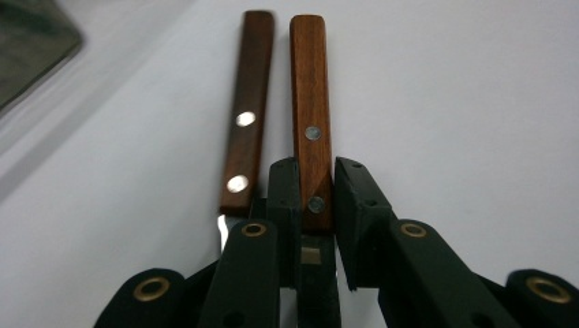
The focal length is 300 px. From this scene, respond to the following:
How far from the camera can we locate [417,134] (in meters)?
0.127

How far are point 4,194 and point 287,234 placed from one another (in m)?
0.118

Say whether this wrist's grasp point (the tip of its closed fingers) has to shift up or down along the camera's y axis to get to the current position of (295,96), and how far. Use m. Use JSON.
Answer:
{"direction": "up", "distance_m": 0.031}

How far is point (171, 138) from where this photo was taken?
125 millimetres

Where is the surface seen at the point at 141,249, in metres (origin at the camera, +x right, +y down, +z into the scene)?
(-0.054, 0.031, 0.107)

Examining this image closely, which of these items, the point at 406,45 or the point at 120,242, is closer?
the point at 120,242

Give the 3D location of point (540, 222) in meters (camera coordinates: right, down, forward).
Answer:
(0.096, 0.022, 0.113)

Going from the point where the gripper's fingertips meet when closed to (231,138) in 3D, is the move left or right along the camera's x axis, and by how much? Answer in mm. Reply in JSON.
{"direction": "left", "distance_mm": 32}

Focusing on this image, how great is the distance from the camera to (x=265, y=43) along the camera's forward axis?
0.433 feet

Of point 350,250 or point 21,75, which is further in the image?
point 21,75

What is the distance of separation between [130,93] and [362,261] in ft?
0.398

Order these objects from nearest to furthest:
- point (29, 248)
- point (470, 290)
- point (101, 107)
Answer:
point (470, 290) < point (29, 248) < point (101, 107)

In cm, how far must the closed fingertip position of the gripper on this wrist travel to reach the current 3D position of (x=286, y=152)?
1.8

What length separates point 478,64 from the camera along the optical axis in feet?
0.465

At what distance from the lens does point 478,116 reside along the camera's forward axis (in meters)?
0.130

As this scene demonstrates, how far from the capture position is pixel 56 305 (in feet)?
0.328

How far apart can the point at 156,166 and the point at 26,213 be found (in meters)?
0.050

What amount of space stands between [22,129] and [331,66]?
13.8 cm

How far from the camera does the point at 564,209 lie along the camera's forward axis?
11.5cm

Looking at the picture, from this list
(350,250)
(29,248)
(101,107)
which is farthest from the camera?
(101,107)

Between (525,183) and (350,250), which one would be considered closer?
(350,250)

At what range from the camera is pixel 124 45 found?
0.144 metres

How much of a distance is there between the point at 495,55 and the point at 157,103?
0.531ft

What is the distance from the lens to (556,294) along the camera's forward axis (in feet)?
0.173

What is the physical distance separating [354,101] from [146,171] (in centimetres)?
9.3

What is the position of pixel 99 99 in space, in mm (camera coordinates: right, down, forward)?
(-85, -29, 132)

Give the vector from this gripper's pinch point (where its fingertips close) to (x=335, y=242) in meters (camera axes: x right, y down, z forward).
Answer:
(0.004, 0.016, -0.024)
